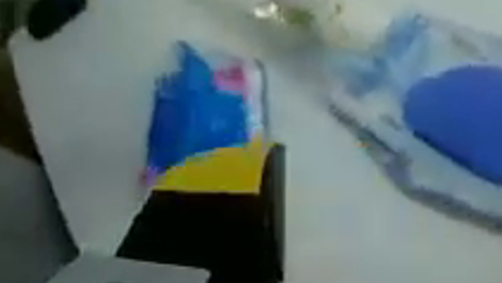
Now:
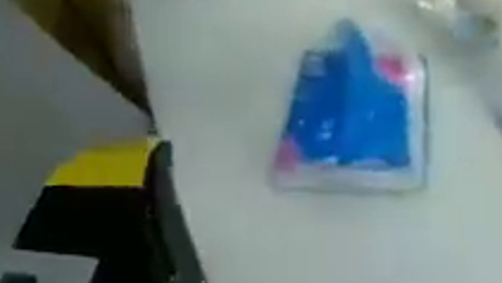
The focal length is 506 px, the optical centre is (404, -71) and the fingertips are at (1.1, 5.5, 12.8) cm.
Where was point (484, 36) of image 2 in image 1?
[307, 32]
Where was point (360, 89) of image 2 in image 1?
[202, 102]
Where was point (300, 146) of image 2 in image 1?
[158, 165]
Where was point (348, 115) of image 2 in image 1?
[192, 128]
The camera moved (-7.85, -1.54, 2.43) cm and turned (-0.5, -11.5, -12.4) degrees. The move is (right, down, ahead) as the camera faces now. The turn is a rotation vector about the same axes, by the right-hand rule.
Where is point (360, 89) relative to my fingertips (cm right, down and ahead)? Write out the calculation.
Same point in image 1: (202, 102)
Lens distortion: too large to triangulate
Depth ≈ 34.6 cm
Right of the camera ≈ -3.2 cm
Down from the camera ≈ 11.4 cm
From the fingertips = (right, down, depth) − fingertips = (-3.2, 11.4, 34.6) − (1.1, 5.5, 12.8) = (-4.3, 5.9, 21.8) cm
Would closing now pinch that exact spot? no
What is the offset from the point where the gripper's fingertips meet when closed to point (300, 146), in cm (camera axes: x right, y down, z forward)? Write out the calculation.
Same point in image 1: (158, 165)
Lens distortion: too large to triangulate
Depth ≈ 32.2 cm
Right of the camera ≈ -7.2 cm
Down from the camera ≈ 15.1 cm
From the fingertips = (right, down, depth) − fingertips = (-7.2, 15.1, 32.2) − (1.1, 5.5, 12.8) = (-8.3, 9.6, 19.4) cm
Would closing now pinch that exact spot? no
